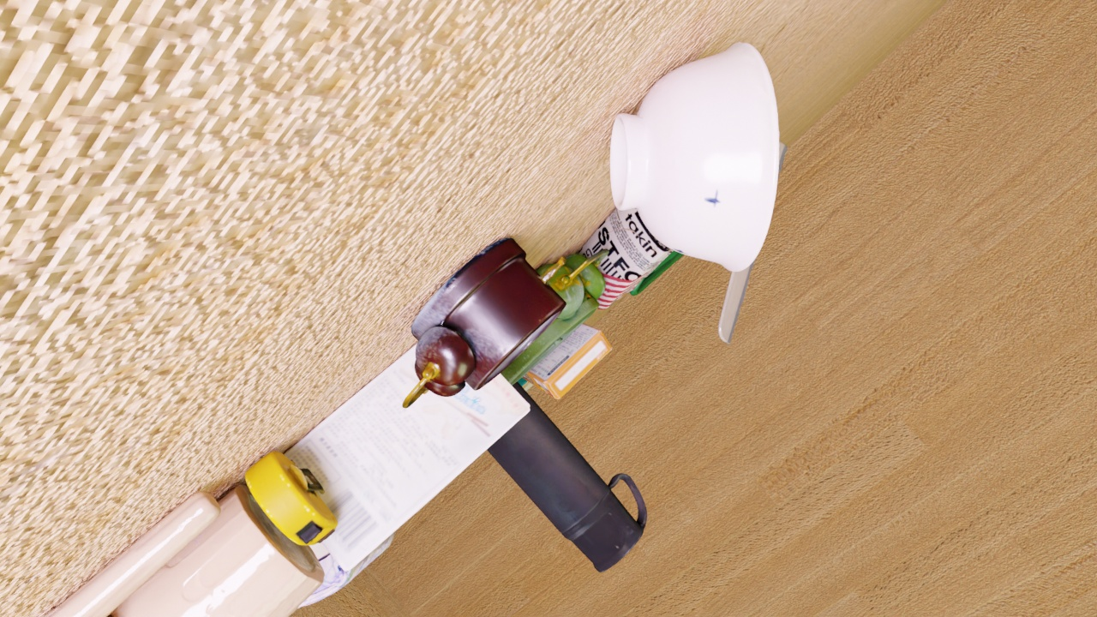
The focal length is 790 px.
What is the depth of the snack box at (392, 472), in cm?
52.0
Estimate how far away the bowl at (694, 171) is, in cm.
41.2
